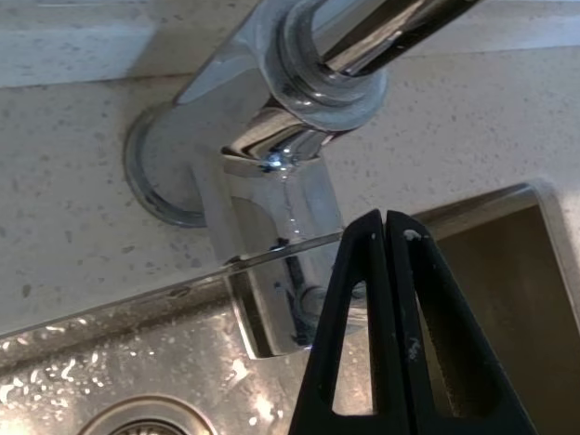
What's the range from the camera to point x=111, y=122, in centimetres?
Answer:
26.2 centimetres.
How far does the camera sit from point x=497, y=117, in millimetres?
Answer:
391 millimetres.
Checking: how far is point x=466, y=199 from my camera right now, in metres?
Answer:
0.365 metres.
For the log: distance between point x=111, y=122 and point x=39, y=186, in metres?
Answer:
0.041 metres.
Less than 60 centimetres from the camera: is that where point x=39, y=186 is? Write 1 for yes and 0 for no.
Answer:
1
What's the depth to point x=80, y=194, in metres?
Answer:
0.248 metres.
